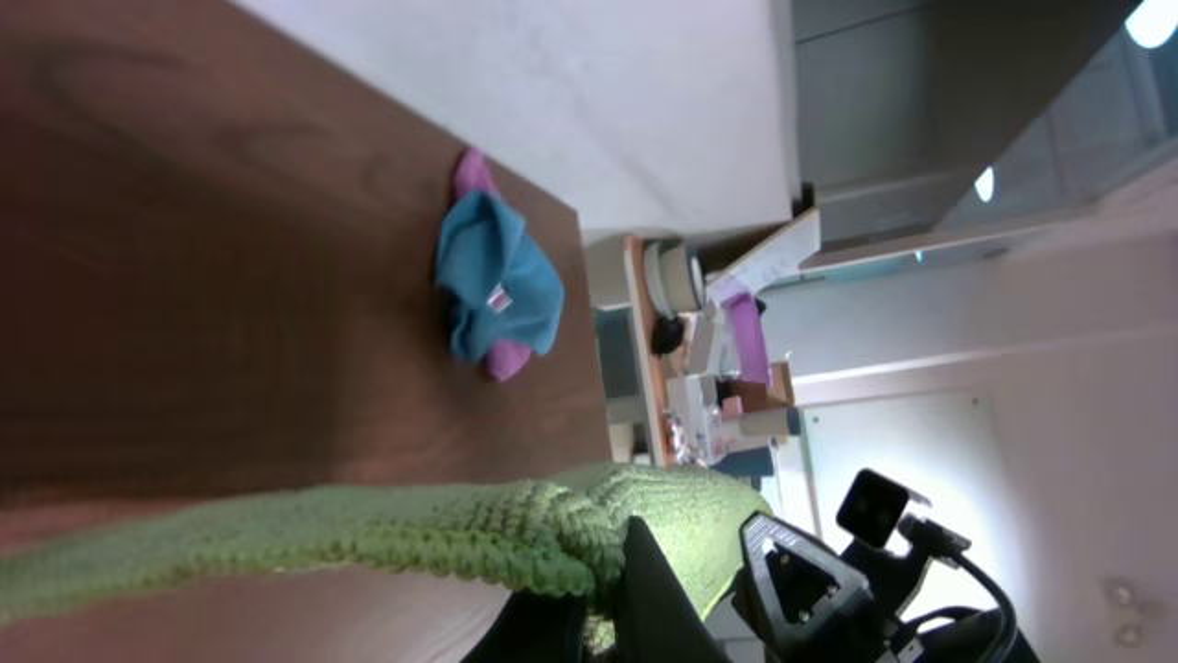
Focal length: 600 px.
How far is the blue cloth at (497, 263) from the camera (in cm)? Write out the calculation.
True span ≈ 14.7 cm
Endpoints: (492, 196), (504, 337)
Apparent span = √((504 − 492)² + (337 − 196)²) = 142 px
Depth = focal length × true span ÷ apparent span = 600 × 14.7 ÷ 142 = 62.1 cm
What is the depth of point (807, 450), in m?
2.984
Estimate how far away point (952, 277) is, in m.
2.771
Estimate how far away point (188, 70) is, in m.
0.373
